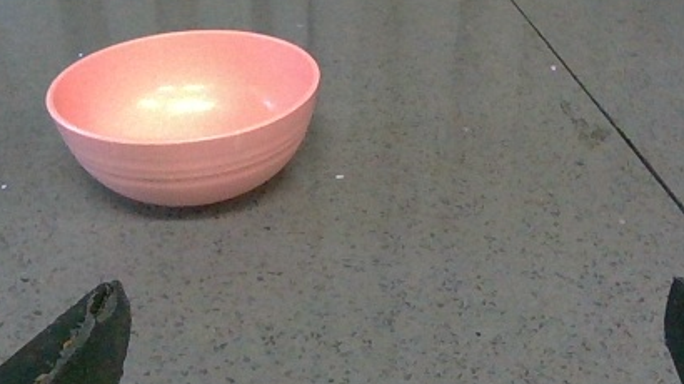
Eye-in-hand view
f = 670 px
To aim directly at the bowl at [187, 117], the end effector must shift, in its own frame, down.
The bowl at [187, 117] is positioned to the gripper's left.
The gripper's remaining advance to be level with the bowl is 285 millimetres.
